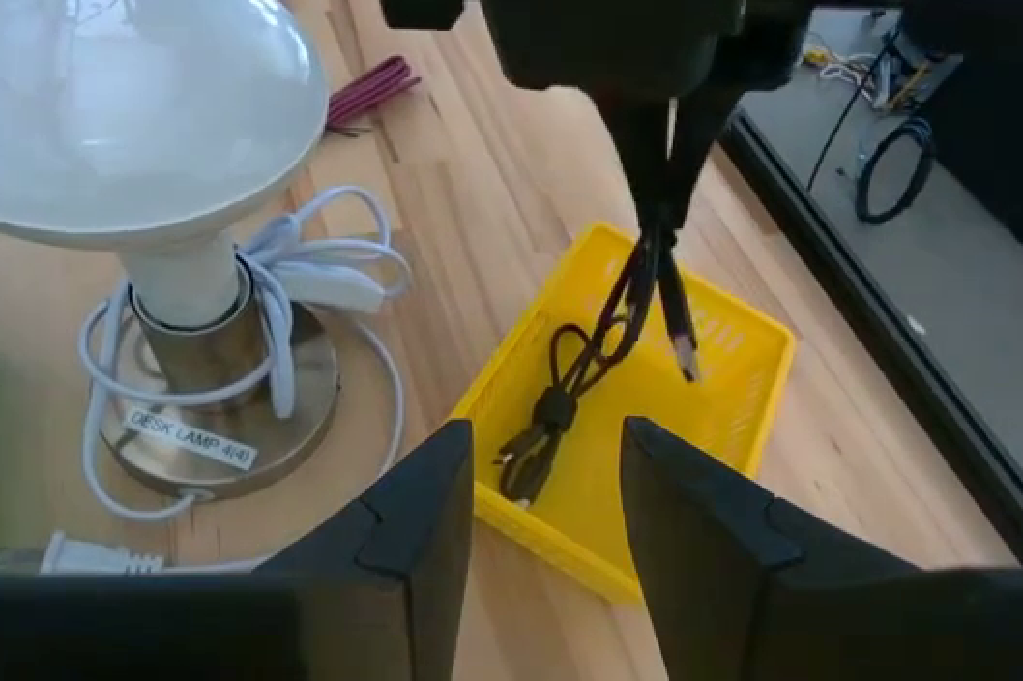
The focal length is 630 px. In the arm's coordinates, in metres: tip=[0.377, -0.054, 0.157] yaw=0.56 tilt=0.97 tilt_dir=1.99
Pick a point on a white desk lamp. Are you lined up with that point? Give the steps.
White desk lamp: at (93, 82)
Going straight down, the gripper lands at: (435, 621)
Gap right in the picture ≈ -0.094 m
Gap up in the picture ≈ 0.066 m
Picture right, in the arm's axes = (cos(yaw), sin(yaw)) = (cos(0.56), sin(0.56)) = (0.847, 0.531)
Picture up, in the arm's axes = (-sin(yaw), cos(yaw)) = (-0.531, 0.847)
Move = gap right * picture right + gap up * picture up = -0.094 * (0.847, 0.531) + 0.066 * (-0.531, 0.847) = (-0.115, 0.006) m
Target = tip + move = (0.377, -0.054) + (-0.115, 0.006) = (0.262, -0.048) m
Length of the move = sqrt((-0.115)^2 + 0.006^2) = 0.115 m
Lined up (within 0.02 m)? 0.115 >= 0.02, so no
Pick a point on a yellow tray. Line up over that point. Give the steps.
Yellow tray: at (730, 403)
Going straight down, the gripper lands at: (435, 621)
Gap right in the picture ≈ 0.139 m
Gap up in the picture ≈ 0.102 m
Picture right, in the arm's axes = (cos(yaw), sin(yaw)) = (cos(0.56), sin(0.56)) = (0.847, 0.531)
Picture up, in the arm's axes = (-sin(yaw), cos(yaw)) = (-0.531, 0.847)
Move = gap right * picture right + gap up * picture up = 0.139 * (0.847, 0.531) + 0.102 * (-0.531, 0.847) = (0.064, 0.160) m
Target = tip + move = (0.377, -0.054) + (0.064, 0.160) = (0.441, 0.106) m
Length of the move = sqrt(0.064^2 + 0.160^2) = 0.172 m
Lined up before moving (within 0.02 m)? 0.172 >= 0.02, so no
